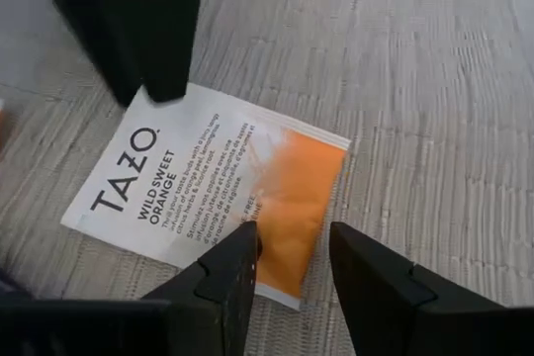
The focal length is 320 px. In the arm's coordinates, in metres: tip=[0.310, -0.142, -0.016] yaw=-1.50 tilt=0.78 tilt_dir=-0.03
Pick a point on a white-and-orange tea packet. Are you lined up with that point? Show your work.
White-and-orange tea packet: pixel (202, 188)
Going straight down, the gripper lands at: (283, 237)
Error right in the picture ≈ -0.028 m
Error up in the picture ≈ 0.013 m
Picture right, in the arm's axes = (cos(yaw), sin(yaw)) = (cos(-1.50), sin(-1.50)) = (0.071, -0.997)
Picture up, in the arm's axes = (-sin(yaw), cos(yaw)) = (0.997, 0.071)
Move = error right · picture right + error up · picture up = -0.028 · (0.071, -0.997) + 0.013 · (0.997, 0.071) = (0.011, 0.029) m
New position = tip + move = (0.310, -0.142) + (0.011, 0.029) = (0.321, -0.113) m
Length of the move = √(0.011² + 0.029²) = 0.031 m
Lined up (within 0.02 m)? 0.031 ≥ 0.02, so no
